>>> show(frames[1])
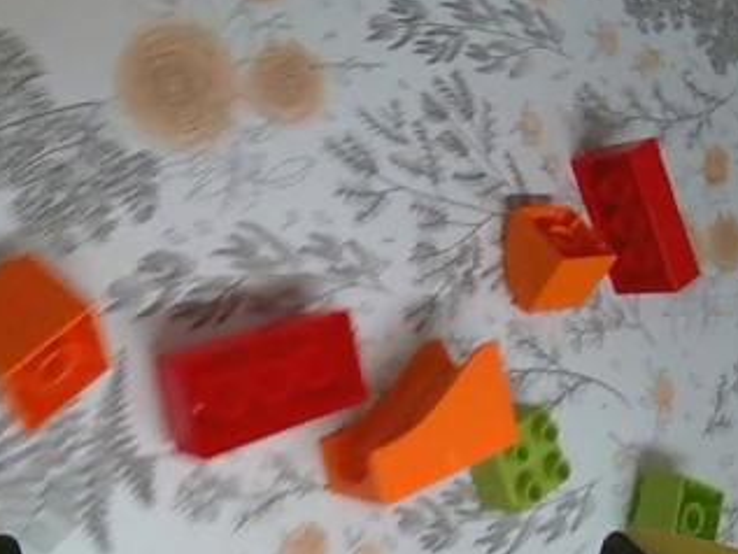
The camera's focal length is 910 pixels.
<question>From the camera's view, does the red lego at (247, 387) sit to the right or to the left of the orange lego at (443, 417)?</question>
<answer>Left.</answer>
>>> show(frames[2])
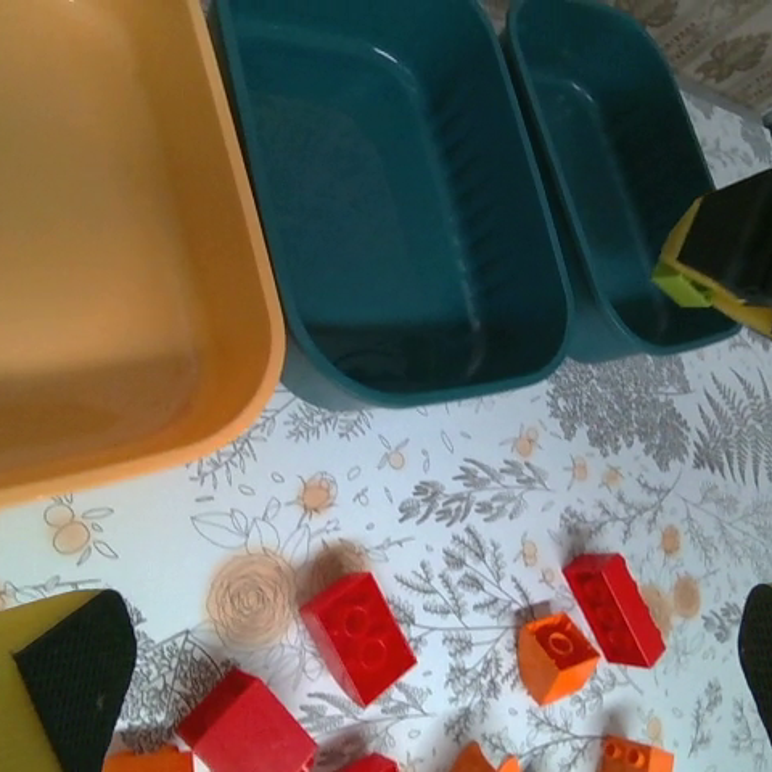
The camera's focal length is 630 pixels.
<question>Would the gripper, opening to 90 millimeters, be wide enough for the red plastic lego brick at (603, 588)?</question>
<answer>Yes.</answer>
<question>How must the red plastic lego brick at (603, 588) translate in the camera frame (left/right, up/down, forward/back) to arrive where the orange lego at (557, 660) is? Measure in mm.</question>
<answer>Left: 33 millimeters, down: 28 millimeters, back: 30 millimeters.</answer>
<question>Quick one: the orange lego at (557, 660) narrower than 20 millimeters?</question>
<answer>No.</answer>
